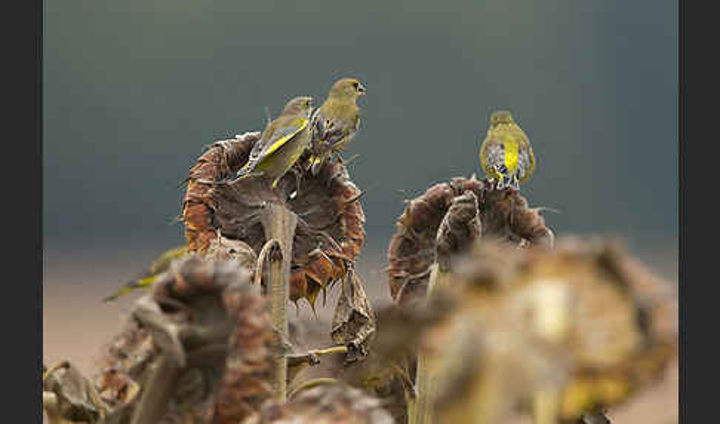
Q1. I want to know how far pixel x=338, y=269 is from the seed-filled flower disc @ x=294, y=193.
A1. 0.4 ft

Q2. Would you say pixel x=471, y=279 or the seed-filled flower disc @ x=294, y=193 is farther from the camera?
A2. the seed-filled flower disc @ x=294, y=193

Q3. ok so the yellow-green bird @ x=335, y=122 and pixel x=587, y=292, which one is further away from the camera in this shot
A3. the yellow-green bird @ x=335, y=122

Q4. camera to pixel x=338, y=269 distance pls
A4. 5.3 ft

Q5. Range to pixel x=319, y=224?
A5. 5.3 ft

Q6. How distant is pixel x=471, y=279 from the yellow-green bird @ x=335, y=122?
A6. 2.7 ft

